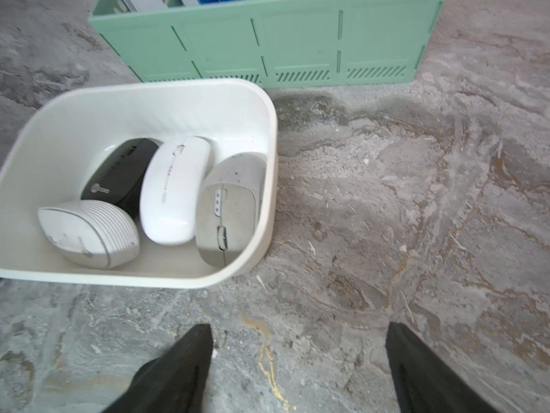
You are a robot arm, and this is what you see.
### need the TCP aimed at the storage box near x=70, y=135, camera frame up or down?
up

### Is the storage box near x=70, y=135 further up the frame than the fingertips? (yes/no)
yes

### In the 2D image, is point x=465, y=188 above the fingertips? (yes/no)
yes

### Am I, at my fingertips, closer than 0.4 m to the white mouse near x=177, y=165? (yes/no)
yes

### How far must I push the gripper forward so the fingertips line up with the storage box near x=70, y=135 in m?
0.176 m

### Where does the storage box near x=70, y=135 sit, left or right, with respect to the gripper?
left

